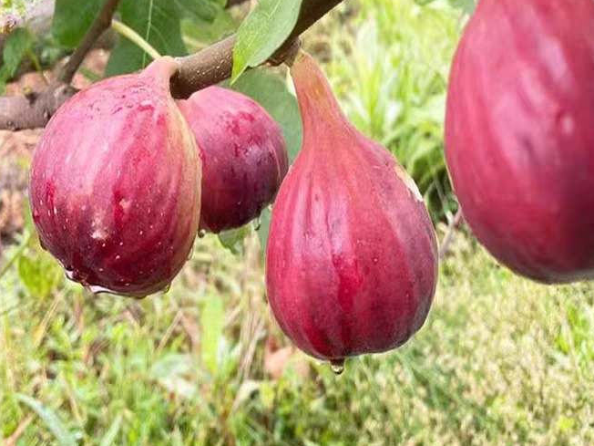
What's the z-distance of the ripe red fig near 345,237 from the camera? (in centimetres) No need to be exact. about 40 cm
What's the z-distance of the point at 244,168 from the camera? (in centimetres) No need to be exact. about 47 cm
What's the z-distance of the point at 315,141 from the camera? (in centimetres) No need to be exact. about 42 cm
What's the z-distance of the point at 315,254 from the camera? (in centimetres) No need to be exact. about 40 cm
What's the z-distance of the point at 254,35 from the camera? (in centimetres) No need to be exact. about 40 cm
